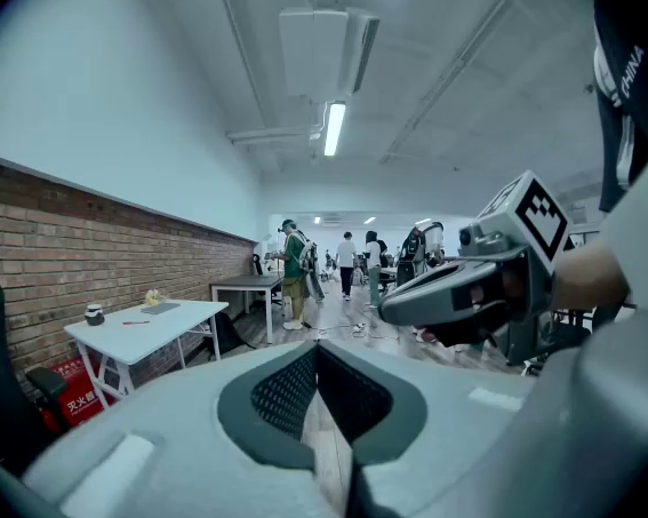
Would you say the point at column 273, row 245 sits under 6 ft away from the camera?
Nope
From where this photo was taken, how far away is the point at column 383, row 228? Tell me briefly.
Somewhere near 15.7 ft.
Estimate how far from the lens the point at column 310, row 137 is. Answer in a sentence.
It's roughly 7.1 ft from the lens.
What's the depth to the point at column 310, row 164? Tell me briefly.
Around 12.1 ft.
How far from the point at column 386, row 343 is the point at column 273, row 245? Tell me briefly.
About 10.4 ft.
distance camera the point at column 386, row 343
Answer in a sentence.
That's 6.6 ft.
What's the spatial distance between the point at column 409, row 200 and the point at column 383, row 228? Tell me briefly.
Close to 3.7 ft.
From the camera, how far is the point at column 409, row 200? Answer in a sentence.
That's 12.8 ft.
